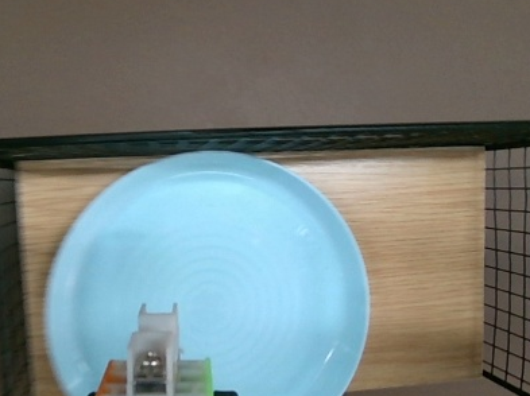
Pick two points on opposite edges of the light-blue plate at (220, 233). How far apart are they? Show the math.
Physical span ≈ 18.4 cm
Edge pixels: (54, 260), (367, 321)
Apparent span = √((367 − 54)² + (321 − 260)²) = 319 px
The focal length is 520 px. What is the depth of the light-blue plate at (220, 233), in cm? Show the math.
Depth = focal length × physical span / apparent span = 520 × 18.4 / 319 = 30.0 cm
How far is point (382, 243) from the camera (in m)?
0.33
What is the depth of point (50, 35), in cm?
44.1
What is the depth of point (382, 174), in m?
0.32
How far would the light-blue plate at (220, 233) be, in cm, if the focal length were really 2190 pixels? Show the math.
Depth = focal length × physical span / apparent span = 2190 × 18.4 / 319 = 126.3 cm
